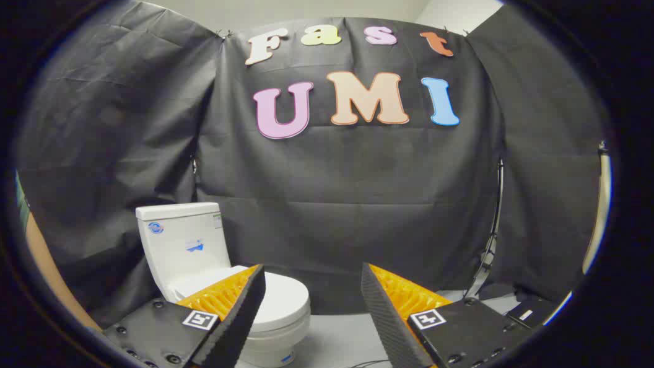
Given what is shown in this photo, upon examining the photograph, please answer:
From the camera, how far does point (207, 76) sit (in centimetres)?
88.5

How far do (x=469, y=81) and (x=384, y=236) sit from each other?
3.475 feet

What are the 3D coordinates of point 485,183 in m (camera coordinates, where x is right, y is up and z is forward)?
(0.787, 0.014, 0.779)

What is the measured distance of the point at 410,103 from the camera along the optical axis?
802 millimetres

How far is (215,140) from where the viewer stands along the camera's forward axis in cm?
94.1

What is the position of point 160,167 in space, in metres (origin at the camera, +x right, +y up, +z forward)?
(-0.775, 0.097, 0.710)

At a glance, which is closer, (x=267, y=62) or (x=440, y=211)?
(x=440, y=211)

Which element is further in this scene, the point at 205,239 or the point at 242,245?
the point at 242,245

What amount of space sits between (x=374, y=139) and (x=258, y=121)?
553 millimetres

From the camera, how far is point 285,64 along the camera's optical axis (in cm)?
86.1

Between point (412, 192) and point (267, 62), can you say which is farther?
point (267, 62)

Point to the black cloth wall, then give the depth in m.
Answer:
(351, 207), 0.834 m

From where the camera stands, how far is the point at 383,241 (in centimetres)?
82.0

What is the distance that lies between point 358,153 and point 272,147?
15.13 inches

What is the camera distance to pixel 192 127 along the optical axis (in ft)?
2.883

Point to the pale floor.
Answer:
(339,343)

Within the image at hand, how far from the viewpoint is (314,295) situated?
862mm

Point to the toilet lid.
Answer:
[283,298]

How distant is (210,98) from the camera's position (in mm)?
935

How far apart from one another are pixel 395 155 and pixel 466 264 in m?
0.780
